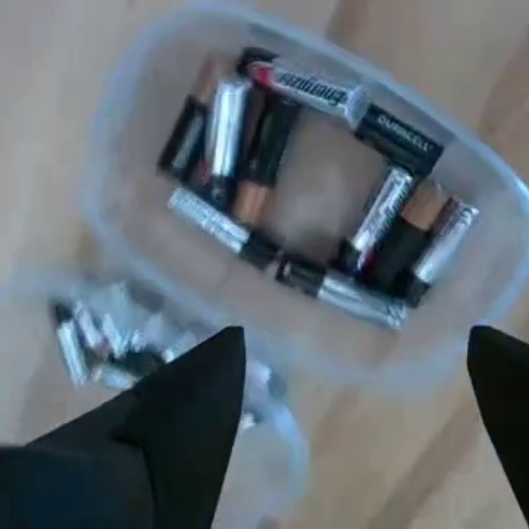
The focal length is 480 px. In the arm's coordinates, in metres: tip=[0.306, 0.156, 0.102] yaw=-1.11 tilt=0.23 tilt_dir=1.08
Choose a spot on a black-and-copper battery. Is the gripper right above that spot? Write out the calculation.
Black-and-copper battery: at (397, 140)
Where the gripper would land: (372, 274)
Gap right in the image: about 0.008 m
Gap up in the image: about 0.055 m
Image right, in the arm's axes = (cos(yaw), sin(yaw)) = (cos(-1.11), sin(-1.11)) = (0.445, -0.896)
Image up, in the arm's axes = (-sin(yaw), cos(yaw)) = (0.896, 0.445)
Move = gap right * image right + gap up * image up = 0.008 * (0.445, -0.896) + 0.055 * (0.896, 0.445) = (0.053, 0.017) m
Target = tip + move = (0.306, 0.156) + (0.053, 0.017) = (0.359, 0.173) m
Length of the move = sqrt(0.053^2 + 0.017^2) = 0.056 m
Lined up (within 0.02 m)? 0.056 >= 0.02, so no
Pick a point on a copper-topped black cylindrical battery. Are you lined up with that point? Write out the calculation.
Copper-topped black cylindrical battery: at (182, 153)
Where the gripper would land: (372, 274)
Gap right in the image: about -0.080 m
Gap up in the image: about 0.052 m
Image right, in the arm's axes = (cos(yaw), sin(yaw)) = (cos(-1.11), sin(-1.11)) = (0.445, -0.896)
Image up, in the arm's axes = (-sin(yaw), cos(yaw)) = (0.896, 0.445)
Move = gap right * image right + gap up * image up = -0.080 * (0.445, -0.896) + 0.052 * (0.896, 0.445) = (0.011, 0.095) m
Target = tip + move = (0.306, 0.156) + (0.011, 0.095) = (0.317, 0.251) m
Length of the move = sqrt(0.011^2 + 0.095^2) = 0.096 m
Lined up (within 0.02 m)? 0.096 >= 0.02, so no
